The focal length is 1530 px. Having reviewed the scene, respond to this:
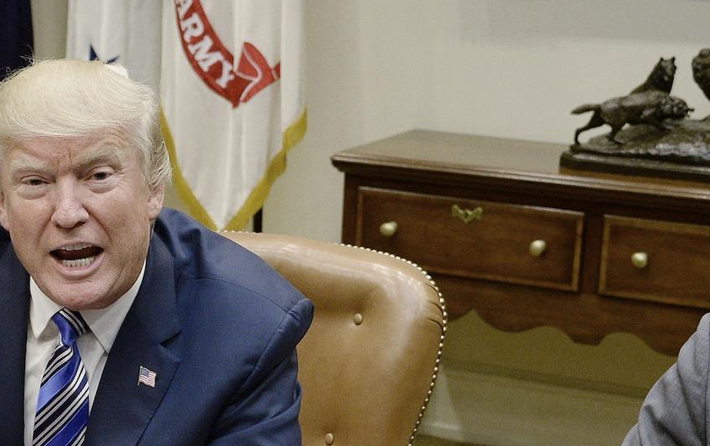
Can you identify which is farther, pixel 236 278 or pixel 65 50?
pixel 65 50

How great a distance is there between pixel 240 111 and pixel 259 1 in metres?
0.32

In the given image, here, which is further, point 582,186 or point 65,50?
point 65,50

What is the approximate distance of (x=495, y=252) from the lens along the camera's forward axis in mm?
4121

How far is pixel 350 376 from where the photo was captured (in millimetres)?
2449

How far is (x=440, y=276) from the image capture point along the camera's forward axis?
4.21 meters

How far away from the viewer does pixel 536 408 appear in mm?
4833

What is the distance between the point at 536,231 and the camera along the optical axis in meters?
4.07

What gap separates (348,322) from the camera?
248cm

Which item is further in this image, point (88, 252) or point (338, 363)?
point (338, 363)

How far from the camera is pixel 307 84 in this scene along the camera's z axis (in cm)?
492

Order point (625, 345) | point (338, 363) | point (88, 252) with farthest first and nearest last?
point (625, 345) → point (338, 363) → point (88, 252)

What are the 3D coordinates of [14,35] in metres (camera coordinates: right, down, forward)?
(-1.14, -0.62, 5.09)

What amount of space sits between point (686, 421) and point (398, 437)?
0.59 m

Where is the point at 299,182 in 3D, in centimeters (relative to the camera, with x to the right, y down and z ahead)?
(-18, -13, 499)

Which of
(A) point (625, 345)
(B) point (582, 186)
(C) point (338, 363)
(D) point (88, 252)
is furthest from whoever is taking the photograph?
(A) point (625, 345)

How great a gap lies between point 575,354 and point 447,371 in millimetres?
418

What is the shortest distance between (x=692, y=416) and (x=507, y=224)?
215cm

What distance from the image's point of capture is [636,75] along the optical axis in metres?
4.53

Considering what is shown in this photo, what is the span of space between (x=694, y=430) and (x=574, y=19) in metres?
2.76

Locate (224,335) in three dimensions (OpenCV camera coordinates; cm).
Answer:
(-17, 15, 197)

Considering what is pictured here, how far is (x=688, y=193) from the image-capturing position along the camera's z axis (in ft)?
12.7

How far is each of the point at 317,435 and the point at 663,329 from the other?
180 cm
